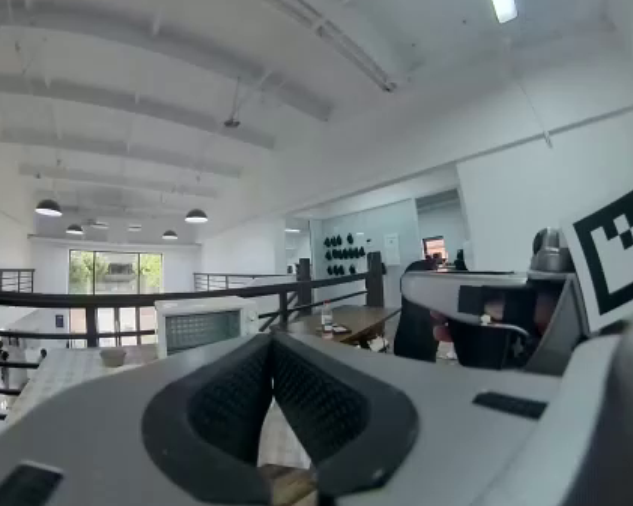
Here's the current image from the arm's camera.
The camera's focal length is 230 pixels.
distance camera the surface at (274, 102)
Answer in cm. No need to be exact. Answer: roughly 295 cm
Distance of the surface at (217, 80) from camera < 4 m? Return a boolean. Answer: true
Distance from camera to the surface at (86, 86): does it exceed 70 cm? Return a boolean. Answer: true
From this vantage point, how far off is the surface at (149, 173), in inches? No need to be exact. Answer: roughly 164 in
